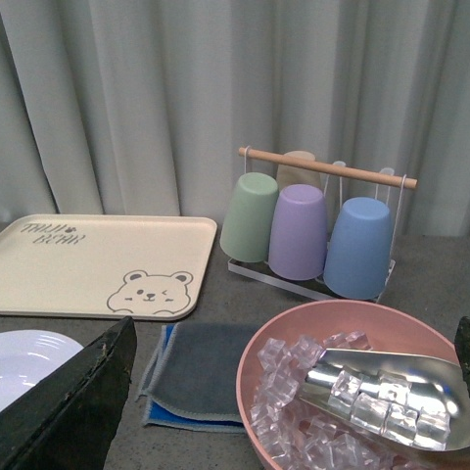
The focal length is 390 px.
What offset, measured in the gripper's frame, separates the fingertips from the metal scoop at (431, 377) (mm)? 132 mm to the right, then 182 mm down, then 139 mm forward
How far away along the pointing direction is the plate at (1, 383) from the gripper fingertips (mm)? 206 mm
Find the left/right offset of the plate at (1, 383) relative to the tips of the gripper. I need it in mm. 284 mm to the left
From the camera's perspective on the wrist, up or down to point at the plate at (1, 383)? down
